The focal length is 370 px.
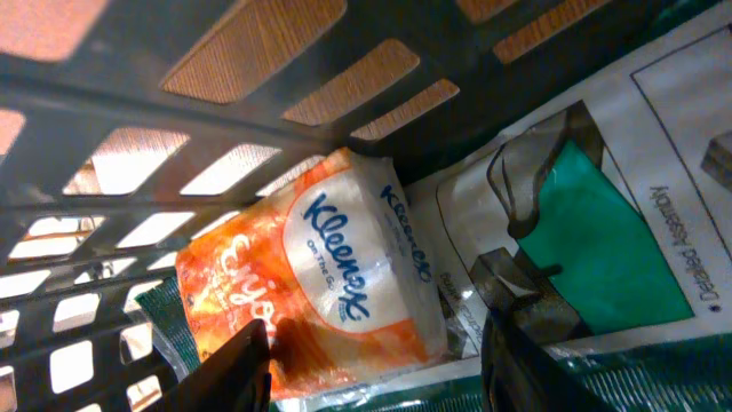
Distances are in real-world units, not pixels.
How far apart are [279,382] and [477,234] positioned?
0.203 feet

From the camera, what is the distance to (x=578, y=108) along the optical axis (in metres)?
0.076

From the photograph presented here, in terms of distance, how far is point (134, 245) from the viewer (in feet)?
0.347

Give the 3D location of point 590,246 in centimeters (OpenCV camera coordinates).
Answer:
(4.7, 0.8, 7.8)

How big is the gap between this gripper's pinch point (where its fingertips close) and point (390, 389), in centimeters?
2.7

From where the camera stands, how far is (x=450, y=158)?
9.1 cm

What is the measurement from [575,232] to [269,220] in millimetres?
69

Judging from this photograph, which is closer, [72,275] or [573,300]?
[573,300]

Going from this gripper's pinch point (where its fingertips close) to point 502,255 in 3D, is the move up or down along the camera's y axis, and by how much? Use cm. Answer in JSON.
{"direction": "up", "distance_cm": 2.2}

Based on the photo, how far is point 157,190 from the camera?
7.8cm

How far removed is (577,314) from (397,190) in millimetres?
49

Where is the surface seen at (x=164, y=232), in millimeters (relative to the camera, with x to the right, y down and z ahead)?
(-57, 7, 103)

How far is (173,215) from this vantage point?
0.093 meters

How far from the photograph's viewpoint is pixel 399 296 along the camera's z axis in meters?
0.077

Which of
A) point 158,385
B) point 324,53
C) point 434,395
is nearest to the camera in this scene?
point 324,53

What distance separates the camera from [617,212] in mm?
75

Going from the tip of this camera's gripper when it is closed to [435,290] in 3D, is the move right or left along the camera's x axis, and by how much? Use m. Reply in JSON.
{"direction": "right", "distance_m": 0.017}

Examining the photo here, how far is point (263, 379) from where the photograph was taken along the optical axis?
8.8 centimetres

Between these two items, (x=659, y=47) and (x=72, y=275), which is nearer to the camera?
(x=659, y=47)

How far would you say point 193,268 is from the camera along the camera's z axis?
106 mm

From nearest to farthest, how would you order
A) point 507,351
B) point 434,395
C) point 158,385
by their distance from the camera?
1. point 507,351
2. point 434,395
3. point 158,385

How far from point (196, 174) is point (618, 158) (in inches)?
3.36

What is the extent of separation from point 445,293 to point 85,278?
11.1cm

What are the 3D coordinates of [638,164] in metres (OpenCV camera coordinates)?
(0.053, -0.008, 0.072)

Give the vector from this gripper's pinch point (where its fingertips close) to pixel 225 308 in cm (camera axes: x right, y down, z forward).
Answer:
(-3.7, -0.6, 0.5)

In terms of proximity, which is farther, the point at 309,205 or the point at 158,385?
the point at 158,385

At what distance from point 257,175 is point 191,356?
0.111 meters
